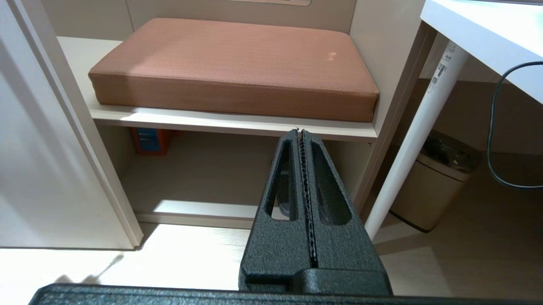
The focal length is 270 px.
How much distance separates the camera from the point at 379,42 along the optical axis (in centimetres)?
67.0

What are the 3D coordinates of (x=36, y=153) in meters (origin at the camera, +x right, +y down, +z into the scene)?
(-0.502, 0.000, 0.582)

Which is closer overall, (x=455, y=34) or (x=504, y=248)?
(x=455, y=34)

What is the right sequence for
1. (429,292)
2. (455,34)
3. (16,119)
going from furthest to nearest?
(429,292) > (16,119) > (455,34)

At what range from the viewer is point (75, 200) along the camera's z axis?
68.1 cm

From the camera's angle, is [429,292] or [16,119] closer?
[16,119]

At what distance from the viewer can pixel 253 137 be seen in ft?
3.796

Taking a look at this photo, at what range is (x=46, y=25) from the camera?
0.460m

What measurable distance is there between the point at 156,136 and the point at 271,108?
0.525 meters

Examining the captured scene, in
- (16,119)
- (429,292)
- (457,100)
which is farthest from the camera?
(457,100)

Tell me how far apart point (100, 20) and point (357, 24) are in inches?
34.57

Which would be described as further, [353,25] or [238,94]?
[353,25]

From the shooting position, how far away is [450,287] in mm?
809

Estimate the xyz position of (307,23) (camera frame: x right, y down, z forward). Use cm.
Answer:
(12.4, -45.2, 94.7)

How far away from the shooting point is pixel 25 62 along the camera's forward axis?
0.458 meters

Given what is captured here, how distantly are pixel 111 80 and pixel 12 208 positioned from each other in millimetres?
426

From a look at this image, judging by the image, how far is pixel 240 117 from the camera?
0.671 metres

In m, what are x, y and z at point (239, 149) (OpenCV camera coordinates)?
(-0.130, -0.016, 1.102)

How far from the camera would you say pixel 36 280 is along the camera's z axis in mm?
749

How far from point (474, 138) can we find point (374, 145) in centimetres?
86.4

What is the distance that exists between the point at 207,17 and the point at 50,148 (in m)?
0.634

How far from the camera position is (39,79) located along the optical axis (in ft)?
1.562

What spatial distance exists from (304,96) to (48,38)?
49.3cm
